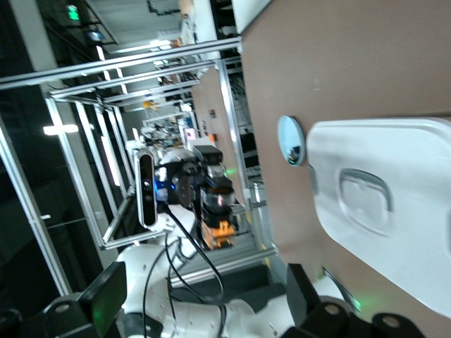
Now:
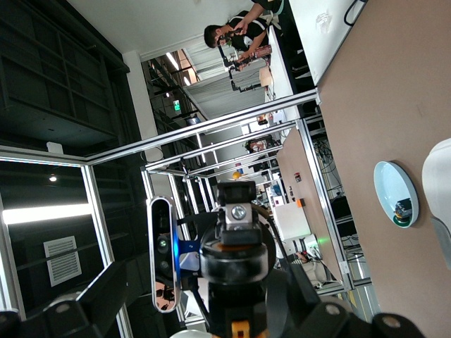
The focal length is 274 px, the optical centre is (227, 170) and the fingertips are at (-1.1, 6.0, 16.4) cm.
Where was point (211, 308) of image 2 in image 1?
[207, 217]
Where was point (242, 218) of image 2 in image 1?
[219, 174]
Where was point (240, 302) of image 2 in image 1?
[223, 213]
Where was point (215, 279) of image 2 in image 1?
[210, 204]
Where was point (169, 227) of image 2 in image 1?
[151, 173]
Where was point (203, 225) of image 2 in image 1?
[171, 170]
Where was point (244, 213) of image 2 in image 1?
[219, 171]
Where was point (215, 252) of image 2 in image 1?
[209, 191]
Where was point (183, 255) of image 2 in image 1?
[157, 190]
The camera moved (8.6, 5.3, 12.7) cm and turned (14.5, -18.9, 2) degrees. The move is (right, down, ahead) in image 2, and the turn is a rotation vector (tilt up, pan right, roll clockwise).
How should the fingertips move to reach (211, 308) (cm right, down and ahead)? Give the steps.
In image 1: (207, 217)
Lens distortion: small
Without the rotation = (207, 217) rotated by (-14.5, 18.9, -2) degrees = (305, 296)
Shift in x = 305 − 211 = 94 px
Pixels from centre = 305 − 227 = 78 px
Depth = (focal length × move right − pixels from centre × move ahead) / shift = (274 × 8.6 − 78 × 12.7) / 94 = (2356.4 − 990.6) / 94 = 1365.8 / 94 = 14.5 cm
Right of the camera ≈ -0.8 cm
Down from the camera ≈ 7.4 cm
From the fingertips = (right, down, depth) − fingertips = (-0.8, 7.4, 14.5) − (-1.1, 6.0, 16.4) = (0.3, 1.4, -1.9) cm
Between the fingers? maybe
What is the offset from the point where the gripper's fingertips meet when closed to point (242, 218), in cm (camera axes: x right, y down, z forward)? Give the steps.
In image 1: (219, 174)
Lens distortion: small
Without the rotation = (219, 174) rotated by (-14.5, 18.9, -2) degrees = (315, 246)
Shift in x = 315 − 242 = 73 px
Pixels from centre = 315 − 227 = 88 px
Depth = (focal length × move right − pixels from centre × move ahead) / shift = (274 × 8.6 − 88 × 12.7) / 73 = (2356.4 − 1117.6) / 73 = 1238.8 / 73 = 17.0 cm
Right of the camera = (x − centre x) × depth / focal length = (242 − 227) × 17.0 / 274 = 0.9 cm
Down from the camera = (y − centre y) × depth / focal length = (218 − 170) × 17.0 / 274 = 3.0 cm
From the fingertips = (right, down, depth) − fingertips = (0.9, 3.0, 17.0) − (-1.1, 6.0, 16.4) = (2.0, -3.0, 0.6) cm
Between the fingers? no
